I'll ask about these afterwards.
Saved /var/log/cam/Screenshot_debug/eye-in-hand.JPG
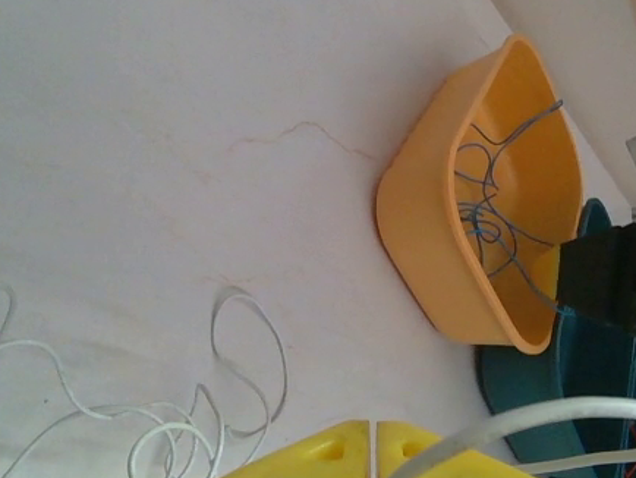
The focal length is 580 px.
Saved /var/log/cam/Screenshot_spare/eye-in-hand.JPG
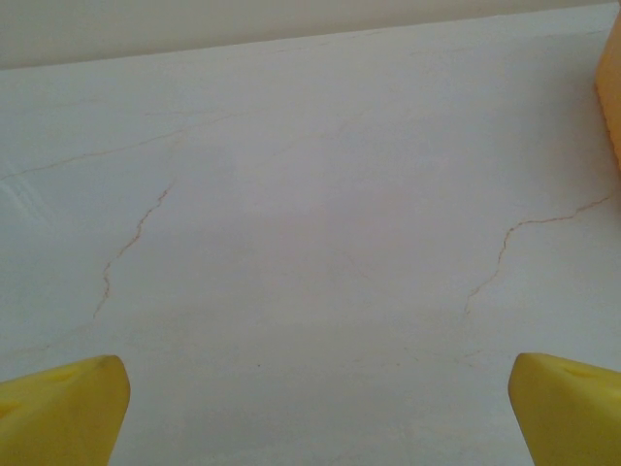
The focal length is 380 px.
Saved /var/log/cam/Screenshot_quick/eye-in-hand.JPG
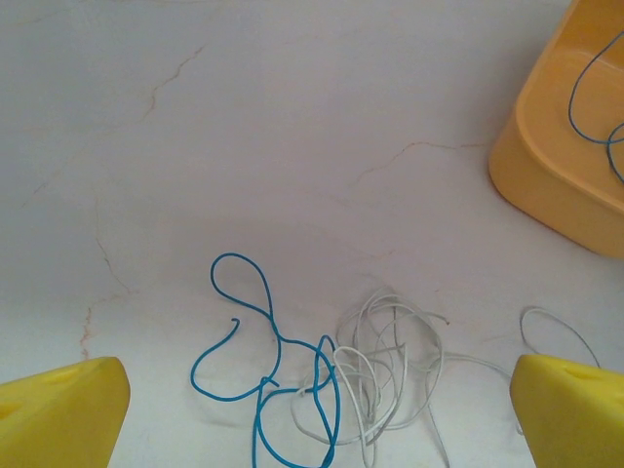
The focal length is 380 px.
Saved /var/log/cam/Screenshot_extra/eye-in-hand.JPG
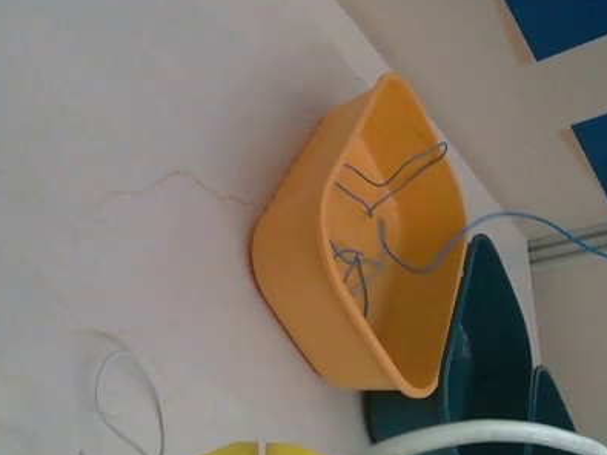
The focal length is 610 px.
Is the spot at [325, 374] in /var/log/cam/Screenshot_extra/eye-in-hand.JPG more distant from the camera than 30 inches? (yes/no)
no
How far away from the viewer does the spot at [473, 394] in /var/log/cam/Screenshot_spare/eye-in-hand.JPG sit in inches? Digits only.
6.0
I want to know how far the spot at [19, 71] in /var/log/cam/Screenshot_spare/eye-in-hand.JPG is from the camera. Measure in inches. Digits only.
14.9
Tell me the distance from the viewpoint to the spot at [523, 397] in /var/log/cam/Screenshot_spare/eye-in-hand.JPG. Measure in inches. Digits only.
3.5
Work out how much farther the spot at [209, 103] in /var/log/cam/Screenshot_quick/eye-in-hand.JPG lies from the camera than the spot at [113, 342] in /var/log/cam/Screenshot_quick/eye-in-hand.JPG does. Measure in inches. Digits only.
3.4
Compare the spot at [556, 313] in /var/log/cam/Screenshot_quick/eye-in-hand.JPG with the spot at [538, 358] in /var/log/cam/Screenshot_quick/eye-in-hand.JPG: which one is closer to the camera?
spot at [538, 358] in /var/log/cam/Screenshot_quick/eye-in-hand.JPG
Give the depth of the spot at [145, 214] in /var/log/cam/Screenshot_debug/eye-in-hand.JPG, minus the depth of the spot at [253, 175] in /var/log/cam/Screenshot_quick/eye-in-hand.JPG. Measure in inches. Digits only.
-1.9
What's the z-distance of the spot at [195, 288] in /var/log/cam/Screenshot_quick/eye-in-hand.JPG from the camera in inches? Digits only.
10.1
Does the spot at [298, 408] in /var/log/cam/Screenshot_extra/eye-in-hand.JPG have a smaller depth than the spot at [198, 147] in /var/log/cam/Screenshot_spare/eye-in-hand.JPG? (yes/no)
no
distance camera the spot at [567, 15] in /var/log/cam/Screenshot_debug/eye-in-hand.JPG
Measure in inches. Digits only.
23.4
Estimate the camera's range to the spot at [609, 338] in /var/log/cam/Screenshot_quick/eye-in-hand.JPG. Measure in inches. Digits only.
10.6
